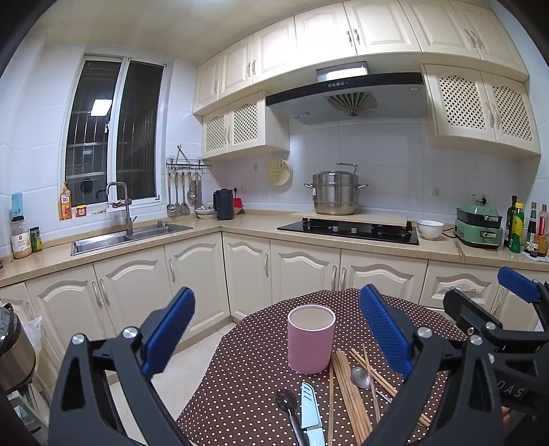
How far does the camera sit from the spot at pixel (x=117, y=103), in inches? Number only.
42.4
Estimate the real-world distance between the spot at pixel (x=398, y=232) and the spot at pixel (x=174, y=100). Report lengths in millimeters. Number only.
1952
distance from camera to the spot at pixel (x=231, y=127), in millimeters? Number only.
1494
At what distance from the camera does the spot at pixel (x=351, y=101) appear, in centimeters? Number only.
98.7
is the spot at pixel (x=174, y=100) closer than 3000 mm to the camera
Yes
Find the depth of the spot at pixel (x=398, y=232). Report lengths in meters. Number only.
0.927
